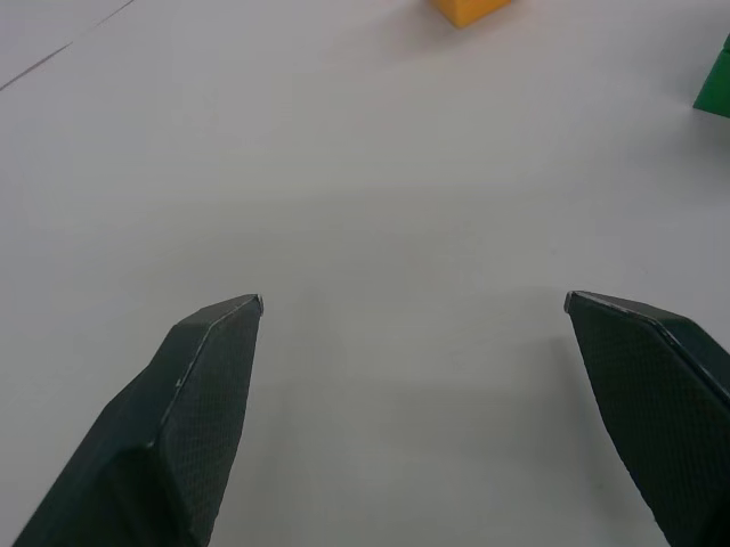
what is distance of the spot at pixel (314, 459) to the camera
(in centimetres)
9.7

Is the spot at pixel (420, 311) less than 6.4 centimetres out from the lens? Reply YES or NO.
NO

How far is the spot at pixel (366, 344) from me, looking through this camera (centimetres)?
11.0

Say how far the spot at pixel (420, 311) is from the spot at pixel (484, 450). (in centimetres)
3.5

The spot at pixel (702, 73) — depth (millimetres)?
131

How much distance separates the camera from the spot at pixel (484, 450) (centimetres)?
9.2

